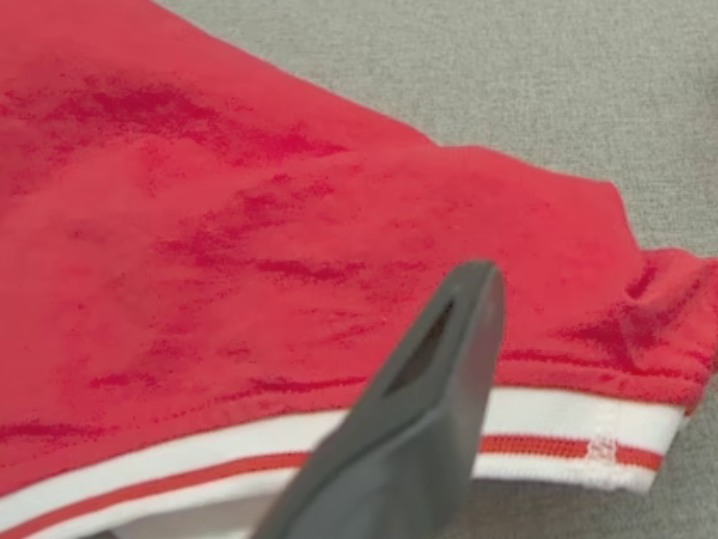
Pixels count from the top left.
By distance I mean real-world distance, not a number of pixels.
how far point (140, 21) from point (161, 34) Answer: I'd say 0.008 meters.
What's the as-the-crow-flies distance from point (503, 21) to point (665, 486)? Answer: I'd say 0.226 meters.
Compare point (665, 486) with point (503, 21): which one is closer to the camera? Answer: Point (665, 486) is closer.
distance camera point (536, 333) Answer: Point (536, 333) sits about 0.160 meters away.
Does point (161, 34) lie farther from the camera than point (439, 169)? (Y/N) Answer: Y.
How far back from the lens is point (301, 178)? Answer: Somewhere near 0.211 meters.
